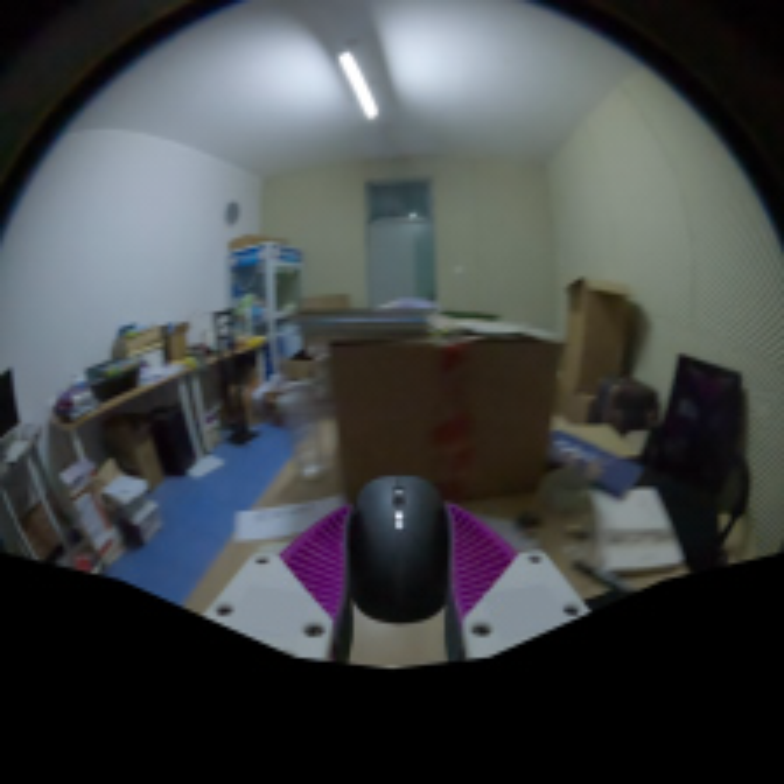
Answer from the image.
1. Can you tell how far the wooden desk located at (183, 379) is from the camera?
Looks like 1976 mm.
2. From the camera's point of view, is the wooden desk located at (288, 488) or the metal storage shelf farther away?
The metal storage shelf is further away.
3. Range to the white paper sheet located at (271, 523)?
Estimated at 495 mm.
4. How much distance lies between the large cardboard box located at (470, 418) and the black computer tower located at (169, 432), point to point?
They're about 2093 mm apart.
